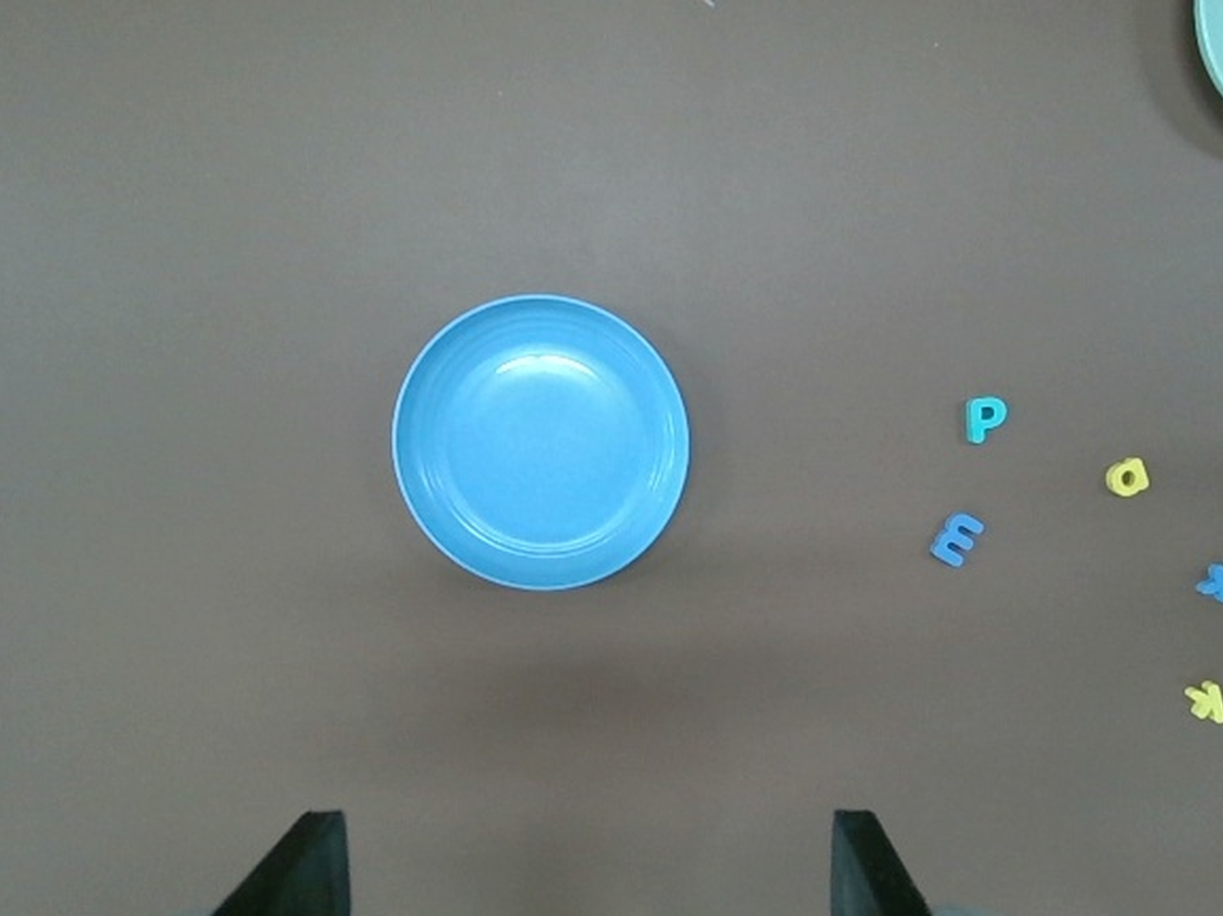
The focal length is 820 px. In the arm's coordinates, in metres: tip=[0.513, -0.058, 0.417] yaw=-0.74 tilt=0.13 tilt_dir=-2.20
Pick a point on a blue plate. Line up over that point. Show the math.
Blue plate: at (541, 429)
Going straight down, the gripper lands at: (620, 480)
Offset right in the picture: about -0.054 m
Offset up in the picture: about 0.036 m
Picture right, in the arm's axes = (cos(yaw), sin(yaw)) = (cos(-0.74), sin(-0.74)) = (0.738, -0.674)
Picture up, in the arm's axes = (-sin(yaw), cos(yaw)) = (0.674, 0.738)
Move = offset right * picture right + offset up * picture up = -0.054 * (0.738, -0.674) + 0.036 * (0.674, 0.738) = (-0.016, 0.063) m
New position = tip + move = (0.513, -0.058) + (-0.016, 0.063) = (0.497, 0.005) m
Length of the move = sqrt((-0.016)^2 + 0.063^2) = 0.065 m
Lined up already (within 0.02 m)? 0.065 >= 0.02, so no
